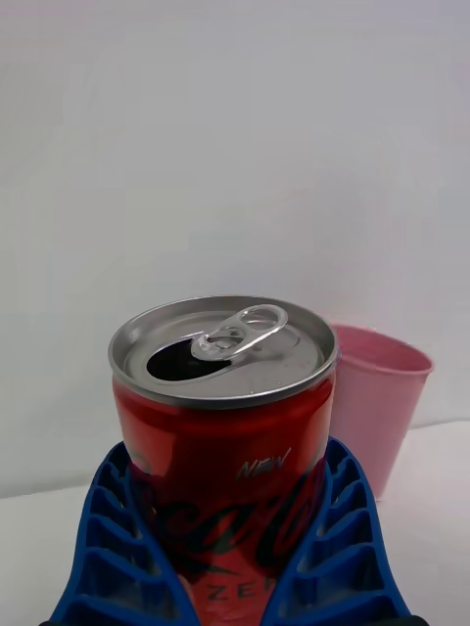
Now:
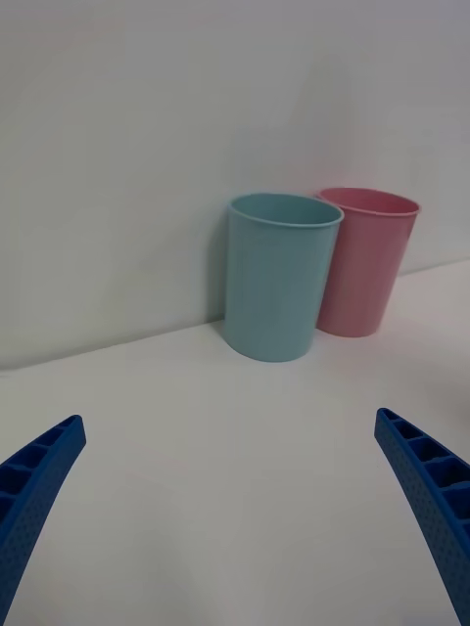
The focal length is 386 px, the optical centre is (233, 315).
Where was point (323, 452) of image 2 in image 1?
out of view
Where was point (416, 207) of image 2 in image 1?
[429, 365]
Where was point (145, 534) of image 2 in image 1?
out of view
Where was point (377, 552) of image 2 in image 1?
out of view
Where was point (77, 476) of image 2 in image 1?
out of view
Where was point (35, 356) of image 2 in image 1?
out of view
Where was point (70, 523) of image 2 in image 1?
out of view
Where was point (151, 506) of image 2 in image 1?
out of view
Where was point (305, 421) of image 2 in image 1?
out of view
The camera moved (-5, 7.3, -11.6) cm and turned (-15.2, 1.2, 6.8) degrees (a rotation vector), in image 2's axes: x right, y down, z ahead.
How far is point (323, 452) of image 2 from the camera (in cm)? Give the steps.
In image 1: out of view, so can't triangulate
Depth ≈ 45.1 cm
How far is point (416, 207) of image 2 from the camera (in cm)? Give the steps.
In image 1: (429, 365)
Lens distortion: small
Corrected for the turn = (429, 365) rotated by (15.2, -1.2, -6.8) degrees = (419, 239)
Shift in y = 239 − 207 = 32 px
Pixels from centre = 239 − 315 = -76 px
Depth = (focal length × move down − pixels from centre × move ahead) / shift = (386 × 7.3 − (-76) × (-11.6)) / 32 = (2817.8 − 881.6) / 32 = 1936.2 / 32 = 60.5 cm
